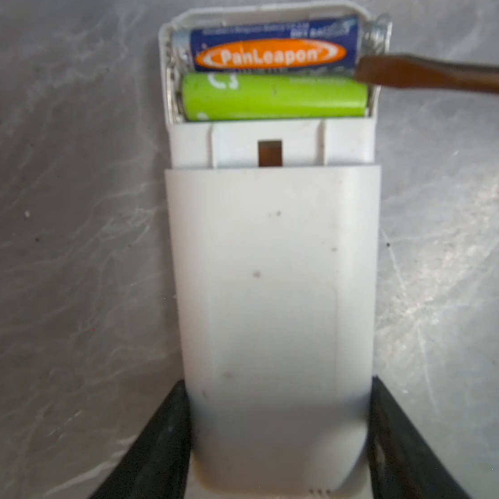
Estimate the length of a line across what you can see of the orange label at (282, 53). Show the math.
Actual size ≈ 3.4 cm
Endpoints: (196, 55), (346, 52)
Apparent size = √((346 - 196)² + (55 - 52)²) = 150 px
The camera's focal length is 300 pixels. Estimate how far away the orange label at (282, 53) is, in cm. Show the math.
Distance = focal length × actual size / apparent size = 300 × 3.4 / 150 = 6.8 cm
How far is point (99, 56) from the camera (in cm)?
8.5
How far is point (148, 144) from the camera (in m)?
0.089
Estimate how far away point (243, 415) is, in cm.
8.1
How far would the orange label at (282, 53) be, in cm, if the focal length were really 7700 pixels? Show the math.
Distance = focal length × actual size / apparent size = 7700 × 3.4 / 150 = 174.5 cm
